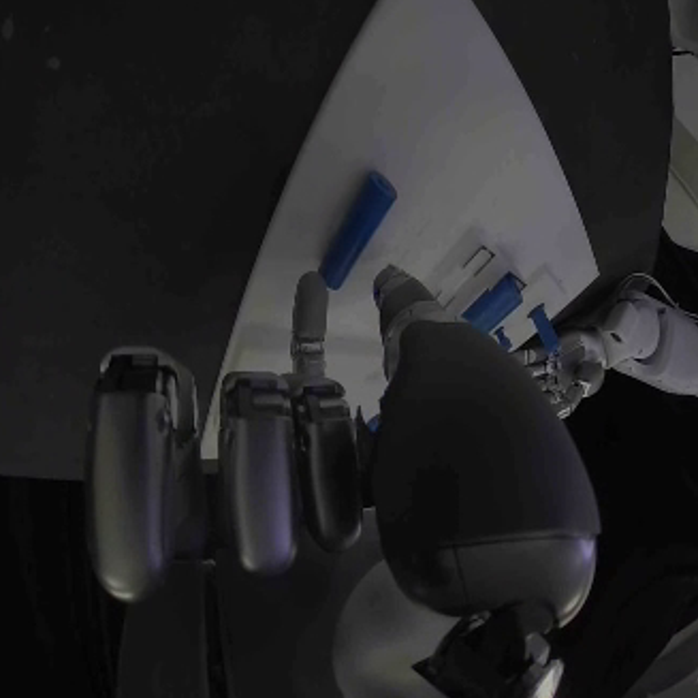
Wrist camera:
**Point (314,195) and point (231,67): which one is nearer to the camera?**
Point (231,67)

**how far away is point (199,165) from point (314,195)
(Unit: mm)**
50 millimeters

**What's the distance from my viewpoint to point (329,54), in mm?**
81 millimeters

